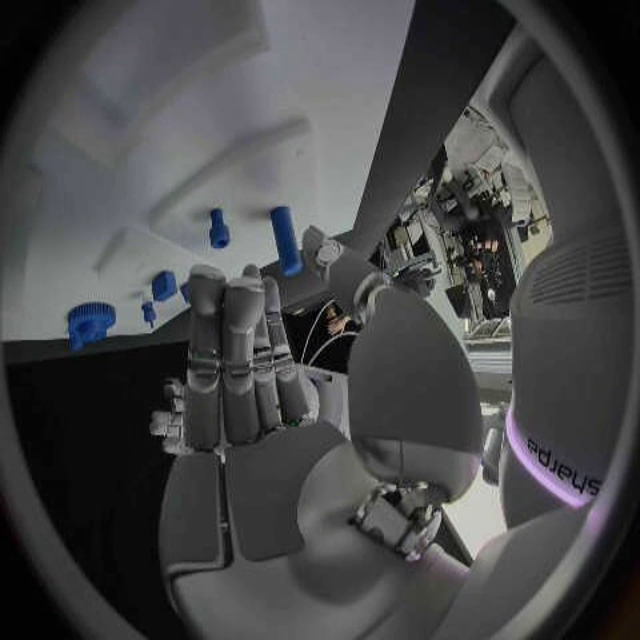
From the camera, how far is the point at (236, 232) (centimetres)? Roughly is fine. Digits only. 13
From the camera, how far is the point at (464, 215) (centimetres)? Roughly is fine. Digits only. 151
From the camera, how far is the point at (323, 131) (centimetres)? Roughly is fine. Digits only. 8
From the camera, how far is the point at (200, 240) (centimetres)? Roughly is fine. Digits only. 12
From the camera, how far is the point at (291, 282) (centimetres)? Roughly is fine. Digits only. 37
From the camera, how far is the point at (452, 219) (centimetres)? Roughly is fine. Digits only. 162
